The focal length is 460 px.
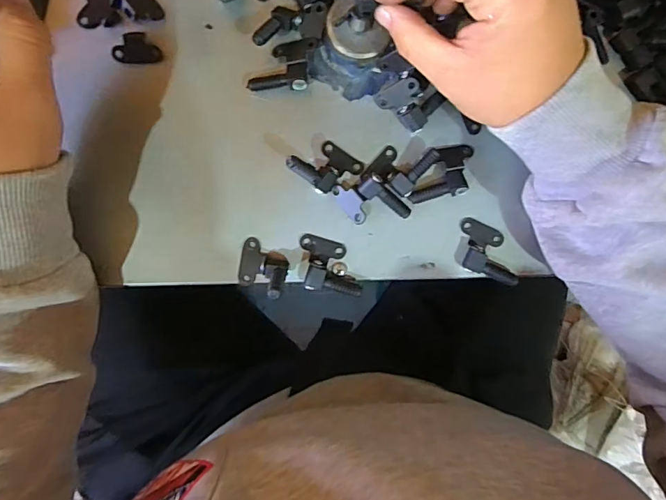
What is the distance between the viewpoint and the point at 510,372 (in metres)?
0.467

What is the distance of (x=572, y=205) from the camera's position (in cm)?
22.6

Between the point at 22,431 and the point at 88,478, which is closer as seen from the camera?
the point at 22,431

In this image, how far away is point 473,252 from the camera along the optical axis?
0.932 ft

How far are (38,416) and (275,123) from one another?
208 mm

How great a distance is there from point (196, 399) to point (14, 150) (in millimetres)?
298

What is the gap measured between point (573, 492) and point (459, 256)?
5.53 inches

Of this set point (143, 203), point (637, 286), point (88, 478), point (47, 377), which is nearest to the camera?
point (637, 286)

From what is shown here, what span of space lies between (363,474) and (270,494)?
0.052 meters

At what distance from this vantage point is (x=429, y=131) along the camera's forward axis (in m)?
0.284

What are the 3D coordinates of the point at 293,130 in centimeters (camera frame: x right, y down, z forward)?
(-2.4, -7.7, 28.5)

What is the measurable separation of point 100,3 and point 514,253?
299mm

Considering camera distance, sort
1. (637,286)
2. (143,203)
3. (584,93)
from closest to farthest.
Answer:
1. (584,93)
2. (637,286)
3. (143,203)

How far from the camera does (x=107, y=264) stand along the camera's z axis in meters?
0.290

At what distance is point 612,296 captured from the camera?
0.828ft

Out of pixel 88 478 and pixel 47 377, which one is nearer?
pixel 47 377

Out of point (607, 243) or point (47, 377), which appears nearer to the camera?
point (607, 243)

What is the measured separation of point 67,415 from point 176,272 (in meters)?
0.098

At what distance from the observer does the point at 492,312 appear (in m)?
0.471

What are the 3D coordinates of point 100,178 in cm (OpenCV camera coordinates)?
(-13.9, -4.5, 28.5)

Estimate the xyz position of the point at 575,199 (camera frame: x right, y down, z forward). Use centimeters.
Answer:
(12.6, -2.7, 22.7)

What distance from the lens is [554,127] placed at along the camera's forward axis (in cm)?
20.8

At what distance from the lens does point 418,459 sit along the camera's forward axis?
0.251 m
